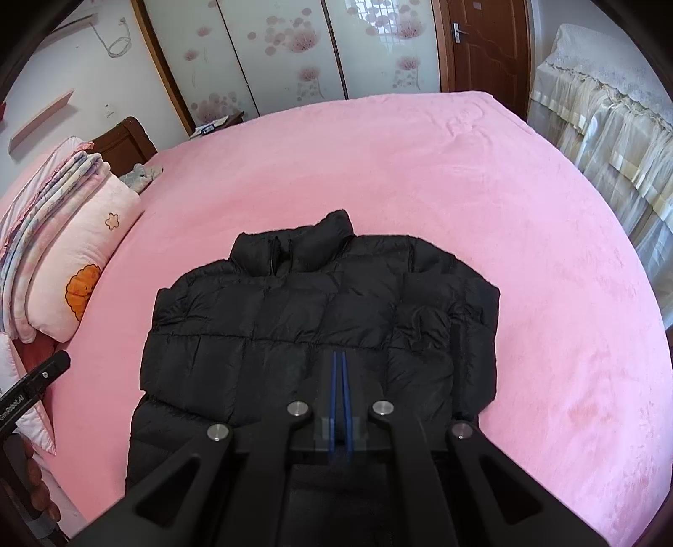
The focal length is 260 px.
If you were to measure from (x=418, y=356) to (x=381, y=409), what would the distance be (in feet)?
0.61

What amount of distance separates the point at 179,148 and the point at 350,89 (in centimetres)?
121.7

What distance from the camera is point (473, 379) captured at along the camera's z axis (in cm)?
22.6

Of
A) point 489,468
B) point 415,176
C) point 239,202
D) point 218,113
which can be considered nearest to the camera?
point 489,468

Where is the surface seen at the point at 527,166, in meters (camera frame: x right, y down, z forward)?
(0.468, -0.303, 0.449)

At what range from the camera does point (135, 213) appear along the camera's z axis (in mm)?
720

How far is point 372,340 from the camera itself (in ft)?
0.86

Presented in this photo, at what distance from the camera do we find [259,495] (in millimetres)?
43

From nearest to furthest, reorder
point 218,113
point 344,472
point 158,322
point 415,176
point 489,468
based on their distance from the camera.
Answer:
point 489,468, point 344,472, point 158,322, point 415,176, point 218,113

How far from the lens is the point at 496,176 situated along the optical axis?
0.45m

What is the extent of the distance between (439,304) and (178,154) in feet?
4.98

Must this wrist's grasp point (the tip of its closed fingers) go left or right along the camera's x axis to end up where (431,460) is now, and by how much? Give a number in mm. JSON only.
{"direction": "right", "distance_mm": 24}

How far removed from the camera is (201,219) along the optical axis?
589 mm

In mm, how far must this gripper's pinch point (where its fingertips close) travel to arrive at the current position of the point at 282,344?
146

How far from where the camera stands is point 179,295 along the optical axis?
383 millimetres

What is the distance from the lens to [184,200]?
0.70 meters

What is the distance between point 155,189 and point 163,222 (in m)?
0.45

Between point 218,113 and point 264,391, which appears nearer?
point 264,391

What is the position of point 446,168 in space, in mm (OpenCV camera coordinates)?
(250, -278, 503)

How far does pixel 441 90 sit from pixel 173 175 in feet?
5.85

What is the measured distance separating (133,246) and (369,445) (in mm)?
886

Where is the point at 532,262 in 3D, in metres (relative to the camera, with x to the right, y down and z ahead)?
(0.311, -0.043, 0.320)

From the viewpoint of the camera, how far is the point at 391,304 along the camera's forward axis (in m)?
0.29

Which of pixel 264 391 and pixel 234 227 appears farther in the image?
pixel 234 227

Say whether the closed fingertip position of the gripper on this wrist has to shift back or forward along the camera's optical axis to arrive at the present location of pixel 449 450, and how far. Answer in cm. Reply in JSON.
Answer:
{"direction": "back", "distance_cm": 6.8}

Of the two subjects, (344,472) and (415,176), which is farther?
(415,176)

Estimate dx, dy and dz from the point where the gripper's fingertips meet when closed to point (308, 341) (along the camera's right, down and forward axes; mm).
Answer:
(-30, 16, 130)
